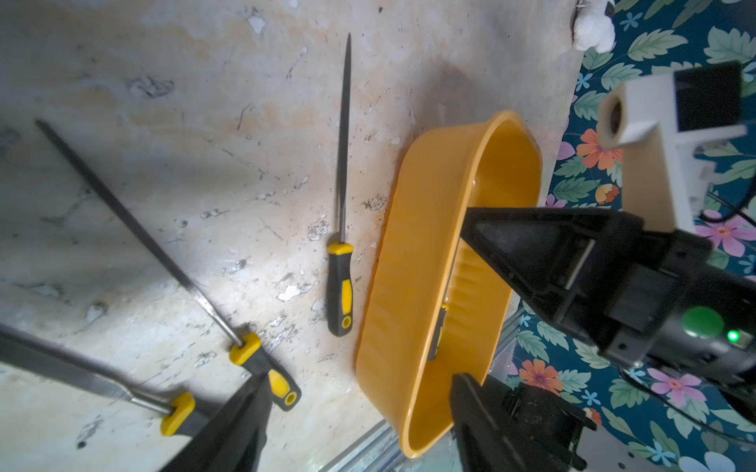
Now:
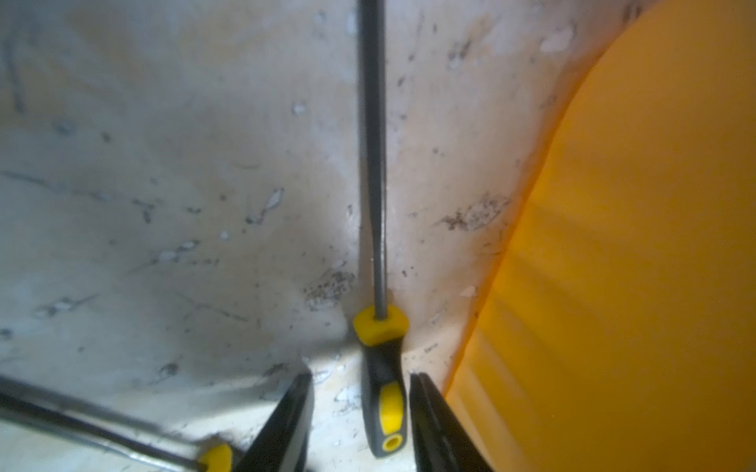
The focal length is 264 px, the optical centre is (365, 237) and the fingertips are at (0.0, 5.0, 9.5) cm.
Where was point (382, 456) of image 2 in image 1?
[340, 335]
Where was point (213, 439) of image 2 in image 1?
[244, 328]
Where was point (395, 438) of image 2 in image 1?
[348, 319]
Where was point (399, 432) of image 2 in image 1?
[349, 314]
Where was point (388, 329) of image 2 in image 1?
[343, 251]
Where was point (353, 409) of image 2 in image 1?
[319, 319]
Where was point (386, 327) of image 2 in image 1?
[341, 250]
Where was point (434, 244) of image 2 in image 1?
[360, 214]
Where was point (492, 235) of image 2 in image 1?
[381, 215]
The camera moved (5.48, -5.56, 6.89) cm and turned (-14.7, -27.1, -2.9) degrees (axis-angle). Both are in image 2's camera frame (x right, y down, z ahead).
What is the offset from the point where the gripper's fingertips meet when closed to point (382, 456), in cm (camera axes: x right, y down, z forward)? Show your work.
Match in image 1: (340, 335)
Lens distortion: small
Without the rotation = (340, 335) rotated by (14.7, 27.1, 2.9) degrees = (465, 268)
Shift in y = 268 − 456 = -188 px
Pixels from centre = 268 − 237 = 31 px
Depth = (focal length × move down − pixels from centre × move ahead) / shift = (264 × (-5.56) − 31 × 6.89) / (-188) = (-1467.84 − 213.59) / (-188) = -1681.43 / (-188) = 8.9 cm
Right of the camera ≈ 0.6 cm
Down from the camera ≈ 7.0 cm
From the fingertips = (right, down, depth) − fingertips = (0.6, 7.0, 8.9) − (0.0, 5.0, 9.5) = (0.6, 2.0, -0.6) cm
Would closing now pinch that exact spot? maybe
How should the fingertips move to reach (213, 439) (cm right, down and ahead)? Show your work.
Match in image 1: (244, 328)
Lens distortion: small
Without the rotation = (244, 328) rotated by (14.7, 27.1, 2.9) degrees = (377, 249)
Shift in y = 249 − 439 = -190 px
Pixels from centre = 249 − 237 = 12 px
Depth = (focal length × move down − pixels from centre × move ahead) / shift = (264 × (-5.56) − 12 × 6.89) / (-190) = (-1467.84 − 82.68) / (-190) = -1550.52 / (-190) = 8.2 cm
Right of the camera ≈ -4.7 cm
Down from the camera ≈ 5.9 cm
From the fingertips = (right, down, depth) − fingertips = (-4.7, 5.9, 8.2) − (0.0, 5.0, 9.5) = (-4.7, 0.9, -1.3) cm
Would closing now pinch that exact spot? maybe
